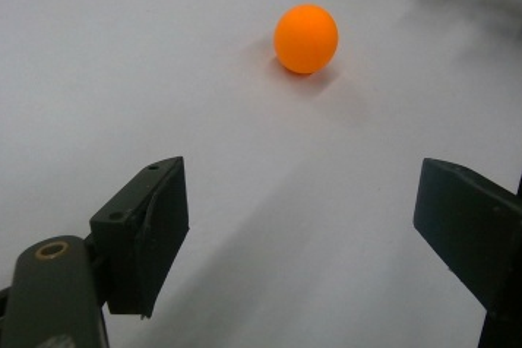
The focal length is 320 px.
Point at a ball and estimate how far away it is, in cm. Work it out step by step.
Location: (307, 38)
Opposite edges: (274, 40), (338, 40)
Size in pixels = 338 - 274 = 64 px
True size ~ 3.9 cm
Depth = focal length * true size / size in pixels = 320 * 3.9 / 64 = 19.5 cm
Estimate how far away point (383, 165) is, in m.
0.183
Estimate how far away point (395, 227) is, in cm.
16.2
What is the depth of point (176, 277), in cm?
13.3
